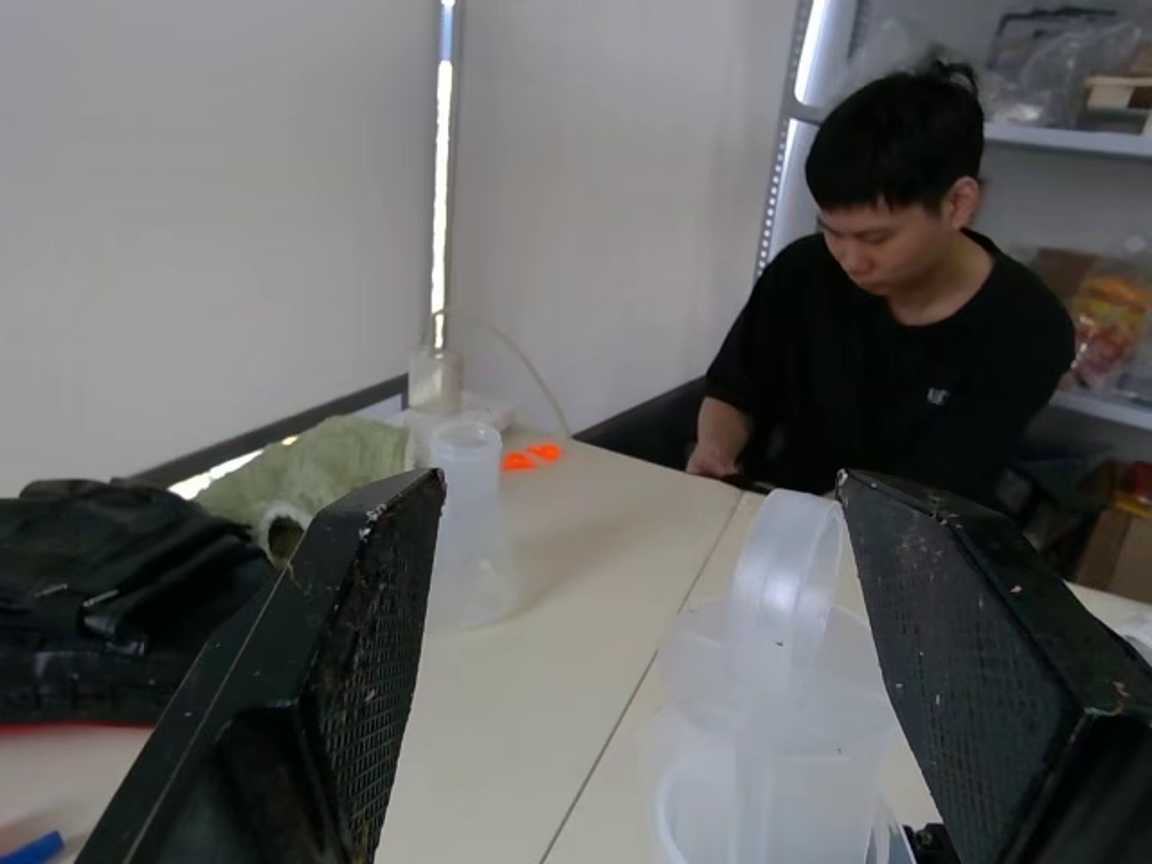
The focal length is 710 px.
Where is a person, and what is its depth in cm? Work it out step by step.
Position in the image: (902, 342)
Endpoints: (785, 248), (1063, 376)
Size in the image = √((1063 − 785)² + (376 − 248)²) = 306 px
Actual size ≈ 39.7 cm
Distance = focal length × actual size ÷ size in the image = 710 × 39.7 ÷ 306 = 92.1 cm
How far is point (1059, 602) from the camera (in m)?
0.067
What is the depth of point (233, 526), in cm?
43.1
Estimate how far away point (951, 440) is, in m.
0.925
